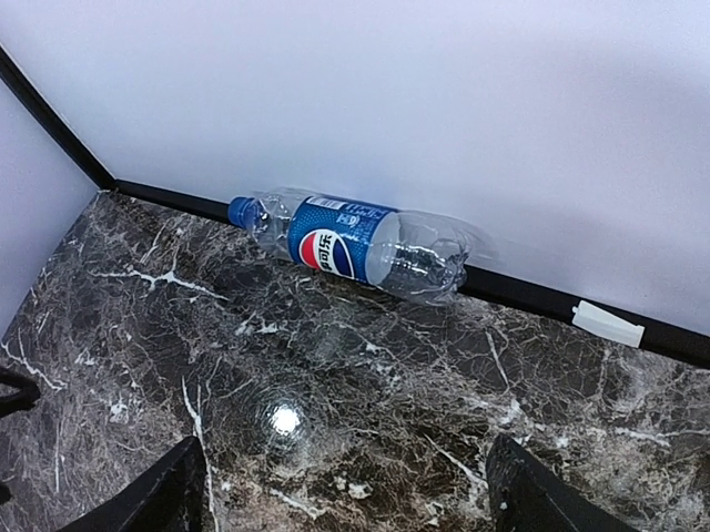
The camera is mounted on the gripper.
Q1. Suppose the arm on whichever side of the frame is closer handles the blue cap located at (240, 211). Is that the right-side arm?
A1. no

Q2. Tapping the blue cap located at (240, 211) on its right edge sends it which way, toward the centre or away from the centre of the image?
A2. away from the centre

